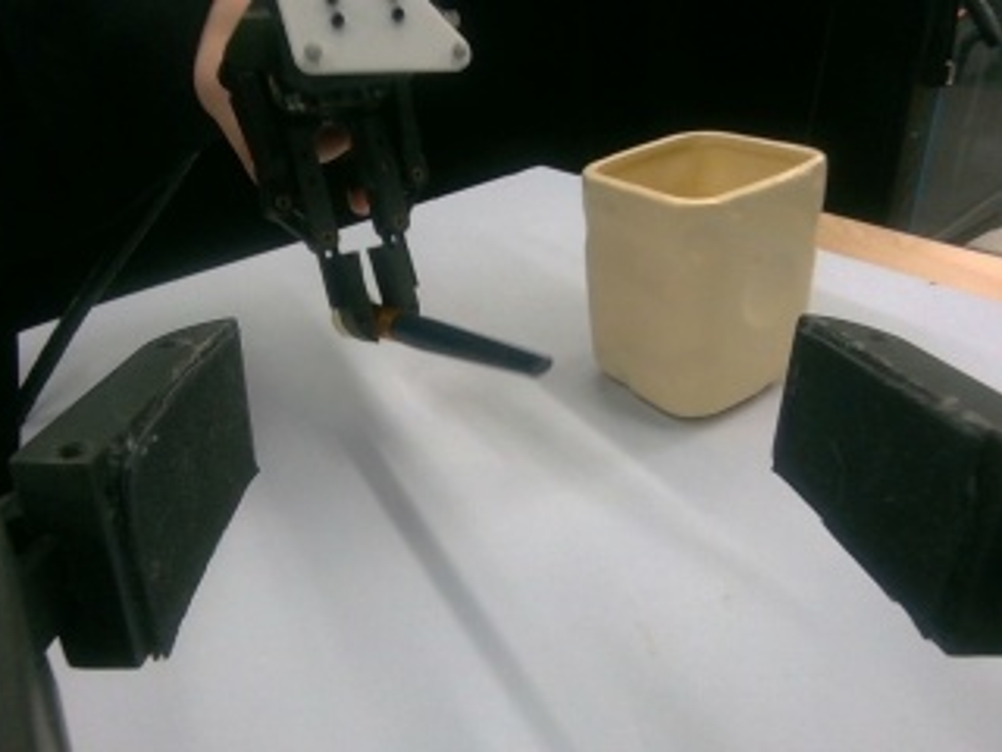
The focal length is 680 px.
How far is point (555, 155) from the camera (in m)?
0.95
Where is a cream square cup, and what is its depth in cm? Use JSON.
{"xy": [702, 264], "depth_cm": 27.3}
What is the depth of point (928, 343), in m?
0.35
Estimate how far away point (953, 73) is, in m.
1.38
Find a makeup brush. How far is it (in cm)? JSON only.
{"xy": [452, 343], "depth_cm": 26.5}
